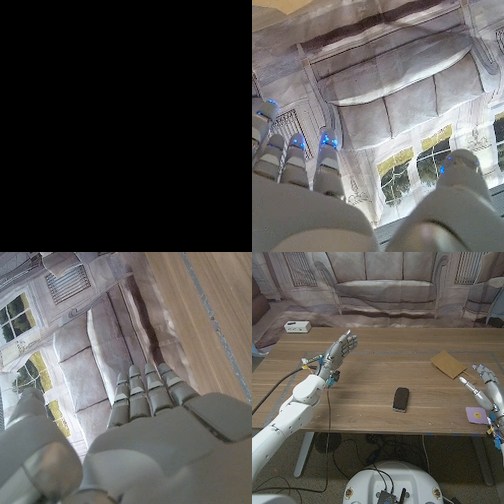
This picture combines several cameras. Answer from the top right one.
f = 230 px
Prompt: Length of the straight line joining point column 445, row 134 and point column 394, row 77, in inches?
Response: Close to 13.0 in.

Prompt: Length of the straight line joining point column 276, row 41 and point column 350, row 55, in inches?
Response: Close to 9.1 in.

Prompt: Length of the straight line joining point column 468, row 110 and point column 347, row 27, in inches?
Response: Close to 21.2 in.

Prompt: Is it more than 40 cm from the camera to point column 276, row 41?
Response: Yep

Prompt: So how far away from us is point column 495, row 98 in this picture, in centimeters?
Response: That's 99.9 cm.

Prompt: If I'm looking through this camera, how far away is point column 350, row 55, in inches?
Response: Depth: 28.2 in.

